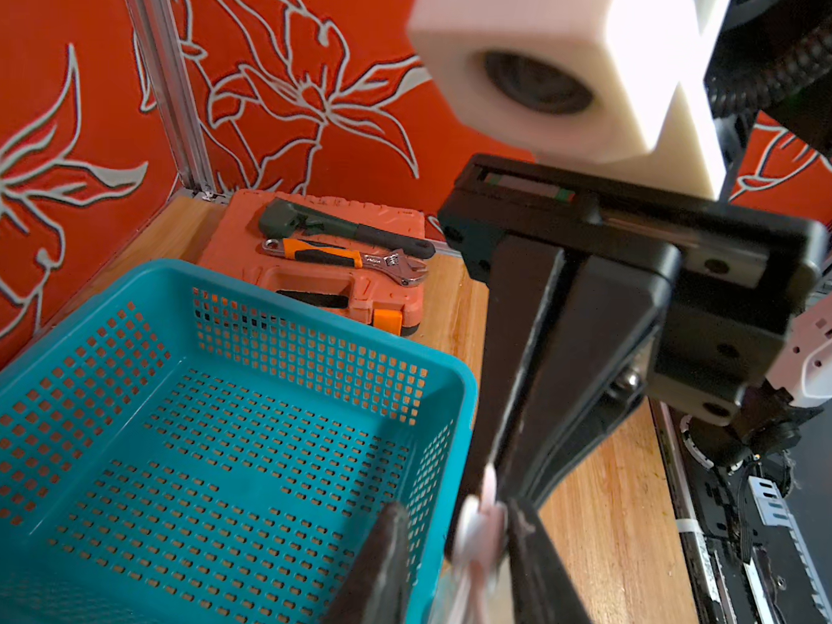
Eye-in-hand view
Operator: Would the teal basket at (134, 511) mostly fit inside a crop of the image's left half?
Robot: yes
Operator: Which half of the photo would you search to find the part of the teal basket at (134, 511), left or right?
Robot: left
